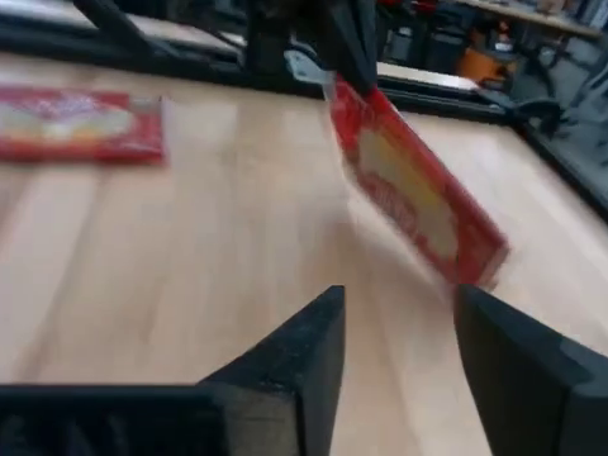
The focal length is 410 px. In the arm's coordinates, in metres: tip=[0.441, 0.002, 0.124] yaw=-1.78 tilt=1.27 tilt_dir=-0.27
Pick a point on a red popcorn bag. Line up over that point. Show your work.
Red popcorn bag: at (18, 122)
Where the gripper would land: below the picture
Gap right in the picture ≈ -0.252 m
Gap up in the picture ≈ 0.215 m
Picture right, in the arm's axes = (cos(yaw), sin(yaw)) = (cos(-1.78), sin(-1.78)) = (-0.208, -0.978)
Picture up, in the arm's axes = (-sin(yaw), cos(yaw)) = (0.978, -0.208)
Move = gap right · picture right + gap up · picture up = -0.252 · (-0.208, -0.978) + 0.215 · (0.978, -0.208) = (0.263, 0.202) m
Target = tip + move = (0.441, 0.002) + (0.263, 0.202) = (0.704, 0.204) m
Distance to move = √(0.263² + 0.202²) = 0.332 m
Already lined up (within 0.02 m)? 0.332 ≥ 0.02, so no
